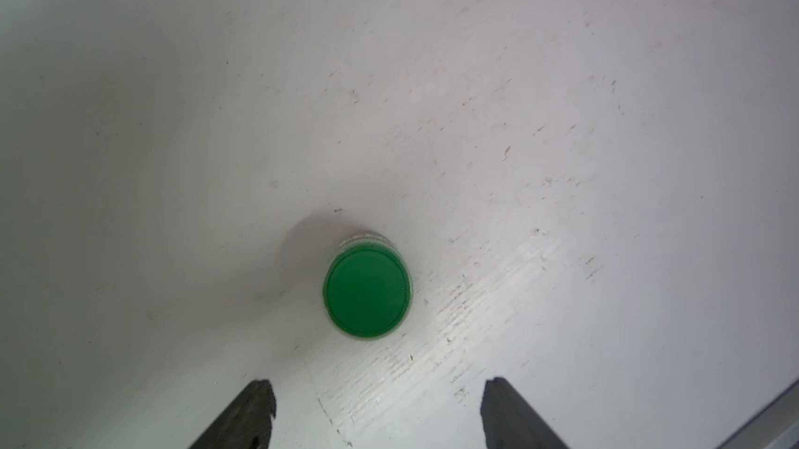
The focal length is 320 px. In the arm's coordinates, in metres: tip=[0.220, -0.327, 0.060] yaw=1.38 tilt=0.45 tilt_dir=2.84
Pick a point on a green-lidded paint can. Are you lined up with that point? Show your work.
Green-lidded paint can: at (368, 280)
Spot straight below the gripper: (374, 328)
Offset right in the picture ≈ -0.003 m
Offset up in the picture ≈ 0.029 m
Picture right, in the arm's axes = (cos(yaw), sin(yaw)) = (cos(1.38), sin(1.38)) = (0.190, 0.982)
Picture up, in the arm's axes = (-sin(yaw), cos(yaw)) = (-0.982, 0.190)
Move = offset right × picture right + offset up × picture up = -0.003 × (0.190, 0.982) + 0.029 × (-0.982, 0.190) = (-0.029, 0.003) m
Goal = tip + move = (0.220, -0.327) + (-0.029, 0.003) = (0.191, -0.324) m
Length of the move = √((-0.029)² + 0.003²) = 0.029 m
Lined up (within 0.02 m)? 0.029 ≥ 0.02, so no
